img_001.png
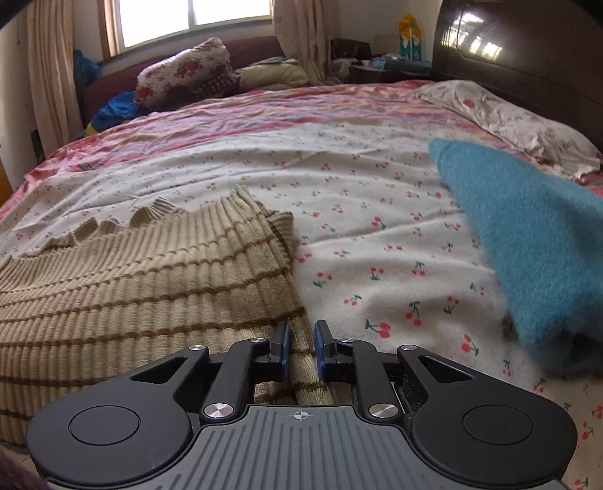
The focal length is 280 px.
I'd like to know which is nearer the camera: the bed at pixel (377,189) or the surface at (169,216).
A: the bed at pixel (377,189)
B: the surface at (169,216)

B

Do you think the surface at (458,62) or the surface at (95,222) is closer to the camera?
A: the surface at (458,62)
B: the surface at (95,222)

B

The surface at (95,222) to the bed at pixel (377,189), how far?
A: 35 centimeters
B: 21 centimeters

A

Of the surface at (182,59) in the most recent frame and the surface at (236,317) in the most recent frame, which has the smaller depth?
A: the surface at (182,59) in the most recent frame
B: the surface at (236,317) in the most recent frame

B

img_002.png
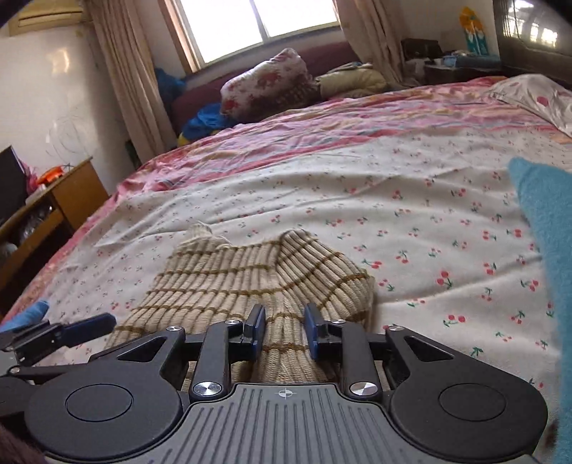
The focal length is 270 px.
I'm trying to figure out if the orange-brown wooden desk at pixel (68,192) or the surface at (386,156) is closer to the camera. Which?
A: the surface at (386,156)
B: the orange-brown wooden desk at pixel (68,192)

A

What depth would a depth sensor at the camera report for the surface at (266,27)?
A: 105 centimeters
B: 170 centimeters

B

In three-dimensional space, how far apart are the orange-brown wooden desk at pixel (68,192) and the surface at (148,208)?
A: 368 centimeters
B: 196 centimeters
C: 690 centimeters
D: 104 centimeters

D

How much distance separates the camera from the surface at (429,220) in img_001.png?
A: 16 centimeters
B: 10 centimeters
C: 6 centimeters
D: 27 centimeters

D

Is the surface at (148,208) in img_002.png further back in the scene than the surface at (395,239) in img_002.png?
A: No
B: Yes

B

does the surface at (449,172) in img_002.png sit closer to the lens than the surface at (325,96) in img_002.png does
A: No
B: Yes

B

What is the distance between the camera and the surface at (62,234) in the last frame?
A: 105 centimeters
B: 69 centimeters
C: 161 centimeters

A

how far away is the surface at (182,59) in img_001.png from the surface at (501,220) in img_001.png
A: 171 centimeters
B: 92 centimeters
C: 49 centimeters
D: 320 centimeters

A

